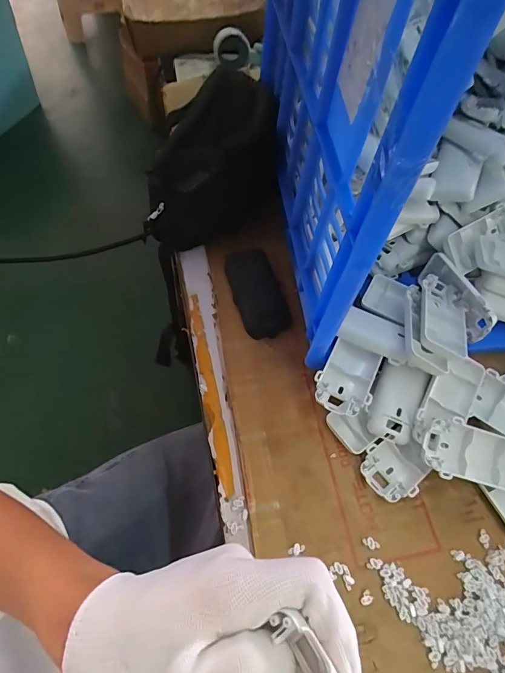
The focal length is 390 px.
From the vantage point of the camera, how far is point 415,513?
1.151 ft

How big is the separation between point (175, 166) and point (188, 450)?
35.8 cm

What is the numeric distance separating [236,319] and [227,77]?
1.064 feet

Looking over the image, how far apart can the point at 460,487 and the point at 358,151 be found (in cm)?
30.8

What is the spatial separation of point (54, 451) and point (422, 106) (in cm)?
114.2

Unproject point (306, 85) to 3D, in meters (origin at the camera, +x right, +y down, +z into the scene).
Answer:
(0.049, -0.228, 0.354)

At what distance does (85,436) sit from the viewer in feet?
3.477

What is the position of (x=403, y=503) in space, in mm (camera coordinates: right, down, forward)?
(137, 152, 355)

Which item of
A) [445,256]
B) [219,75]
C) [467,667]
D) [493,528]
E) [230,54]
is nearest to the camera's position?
[467,667]

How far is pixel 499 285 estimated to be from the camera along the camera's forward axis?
0.396 m

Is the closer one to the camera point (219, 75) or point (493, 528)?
point (493, 528)

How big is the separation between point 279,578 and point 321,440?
0.215 metres

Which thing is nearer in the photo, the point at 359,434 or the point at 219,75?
the point at 359,434

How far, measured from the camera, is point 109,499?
474 mm

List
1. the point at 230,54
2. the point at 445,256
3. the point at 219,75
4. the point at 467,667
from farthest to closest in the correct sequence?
the point at 230,54, the point at 219,75, the point at 445,256, the point at 467,667

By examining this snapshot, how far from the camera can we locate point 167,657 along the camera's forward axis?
0.158 metres

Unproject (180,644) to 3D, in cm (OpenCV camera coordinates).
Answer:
(-2.9, 12.5, 15.9)

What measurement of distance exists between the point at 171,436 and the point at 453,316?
1.341ft

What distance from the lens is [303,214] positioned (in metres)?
0.401

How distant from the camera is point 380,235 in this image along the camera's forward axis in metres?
0.234

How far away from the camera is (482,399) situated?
380 millimetres

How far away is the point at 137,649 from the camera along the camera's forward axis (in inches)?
6.44

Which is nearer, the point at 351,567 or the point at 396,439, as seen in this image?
the point at 351,567
